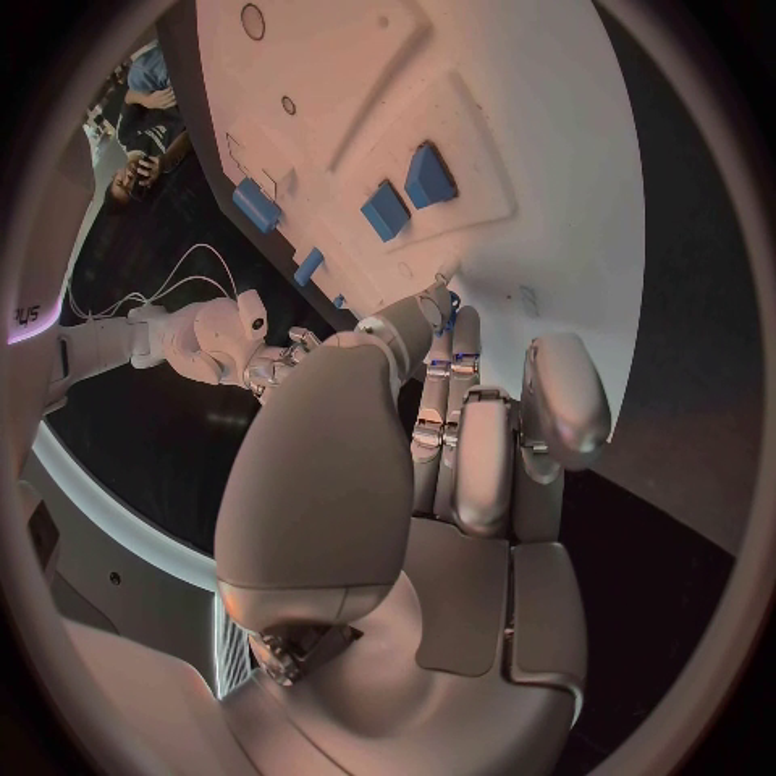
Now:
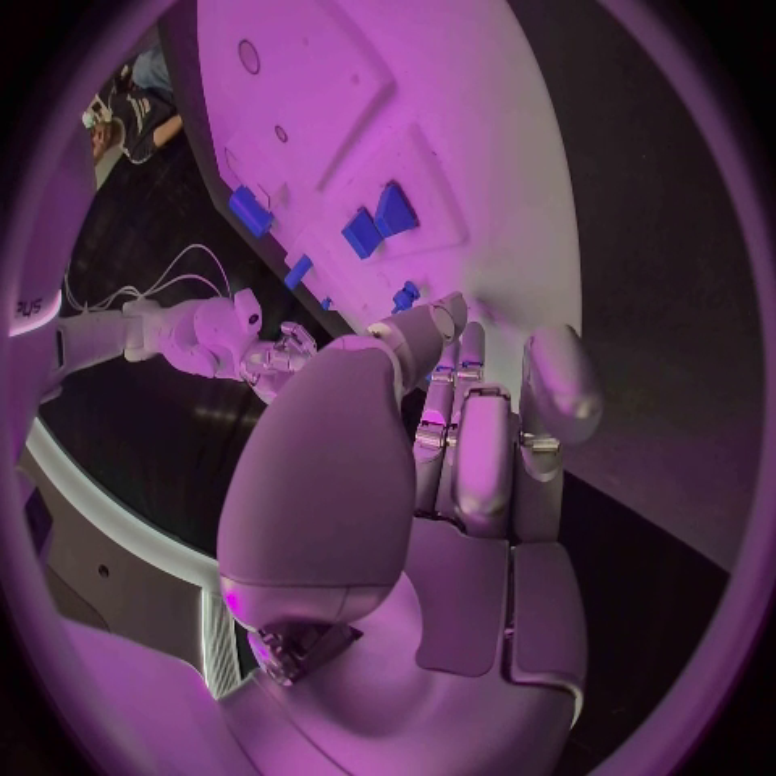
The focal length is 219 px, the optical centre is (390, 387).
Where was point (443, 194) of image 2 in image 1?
[490, 156]
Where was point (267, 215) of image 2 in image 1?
[274, 208]
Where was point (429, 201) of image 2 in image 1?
[472, 164]
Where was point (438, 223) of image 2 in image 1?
[483, 193]
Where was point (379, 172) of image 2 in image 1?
[408, 133]
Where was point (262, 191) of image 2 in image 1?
[268, 178]
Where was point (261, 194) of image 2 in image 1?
[266, 183]
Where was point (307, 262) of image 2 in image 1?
[318, 256]
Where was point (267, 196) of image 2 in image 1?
[274, 183]
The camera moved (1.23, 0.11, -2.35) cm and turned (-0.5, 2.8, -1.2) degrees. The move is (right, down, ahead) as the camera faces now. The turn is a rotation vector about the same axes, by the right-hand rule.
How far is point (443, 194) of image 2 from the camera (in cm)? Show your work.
Same point in image 1: (490, 156)
Lens distortion: too large to triangulate
Estimated depth ≈ 8.6 cm
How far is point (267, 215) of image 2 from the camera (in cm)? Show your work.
Same point in image 1: (274, 208)
Lens distortion: too large to triangulate
Estimated depth ≈ 22.3 cm
